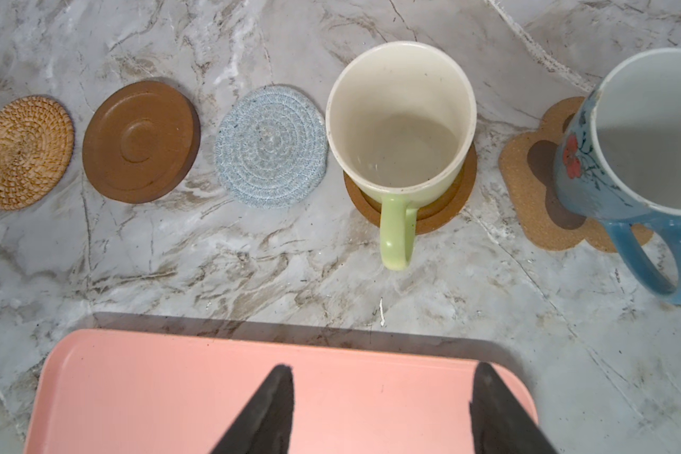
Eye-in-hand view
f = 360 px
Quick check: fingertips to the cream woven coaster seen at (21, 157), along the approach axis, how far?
25.8cm along the approach axis.
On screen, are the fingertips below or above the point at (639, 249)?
The fingertips appear below the point at (639, 249) in the image.
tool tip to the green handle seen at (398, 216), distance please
I estimate 10.2cm.
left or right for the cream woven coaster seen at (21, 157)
The cream woven coaster seen at (21, 157)? left.
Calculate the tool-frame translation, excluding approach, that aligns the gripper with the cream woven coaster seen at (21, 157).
You'd move 34.4cm left and 4.9cm down.
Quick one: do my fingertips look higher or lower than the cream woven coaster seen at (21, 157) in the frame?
The fingertips are lower in the frame.
